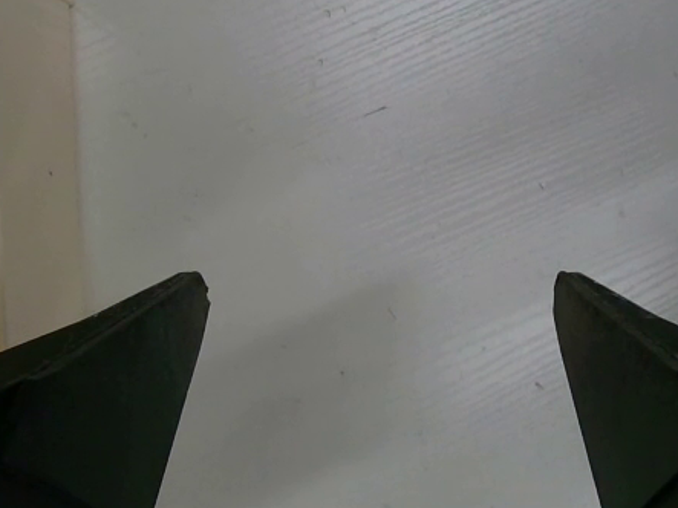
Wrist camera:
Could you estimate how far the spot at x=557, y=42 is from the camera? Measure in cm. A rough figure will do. 25
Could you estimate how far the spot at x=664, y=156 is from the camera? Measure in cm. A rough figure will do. 26
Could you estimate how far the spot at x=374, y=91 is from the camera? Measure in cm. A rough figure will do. 25
